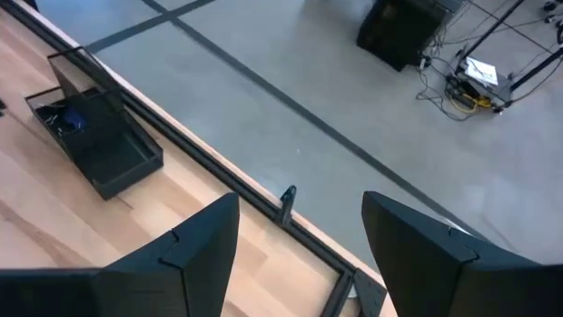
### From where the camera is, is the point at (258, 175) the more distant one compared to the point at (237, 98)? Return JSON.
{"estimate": false}

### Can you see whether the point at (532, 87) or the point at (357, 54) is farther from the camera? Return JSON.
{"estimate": "point at (532, 87)"}

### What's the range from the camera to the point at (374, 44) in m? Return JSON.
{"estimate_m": 2.33}

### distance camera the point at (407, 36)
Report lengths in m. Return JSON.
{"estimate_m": 2.17}

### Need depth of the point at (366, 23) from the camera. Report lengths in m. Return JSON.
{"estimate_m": 2.27}

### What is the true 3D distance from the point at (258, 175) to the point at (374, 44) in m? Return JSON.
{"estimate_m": 1.54}

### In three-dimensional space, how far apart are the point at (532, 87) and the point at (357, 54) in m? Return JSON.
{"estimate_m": 1.94}

